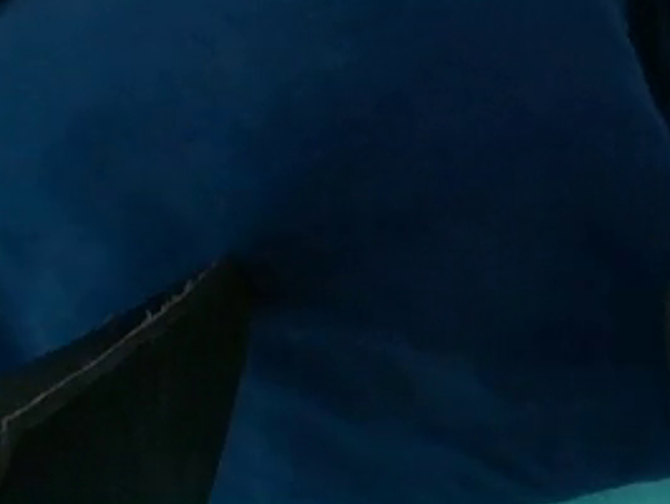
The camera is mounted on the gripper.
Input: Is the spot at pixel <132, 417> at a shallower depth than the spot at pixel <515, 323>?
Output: Yes.
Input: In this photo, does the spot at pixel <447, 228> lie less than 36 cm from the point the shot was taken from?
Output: Yes.
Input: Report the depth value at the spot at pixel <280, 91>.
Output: The camera's distance to the spot at pixel <280, 91> comes out to 14.5 cm.
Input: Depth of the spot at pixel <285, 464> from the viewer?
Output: From the viewpoint of this photo, the spot at pixel <285, 464> is 17.4 cm away.
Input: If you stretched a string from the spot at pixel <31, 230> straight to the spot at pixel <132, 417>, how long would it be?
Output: A straight line from the spot at pixel <31, 230> to the spot at pixel <132, 417> would be 5.3 cm long.
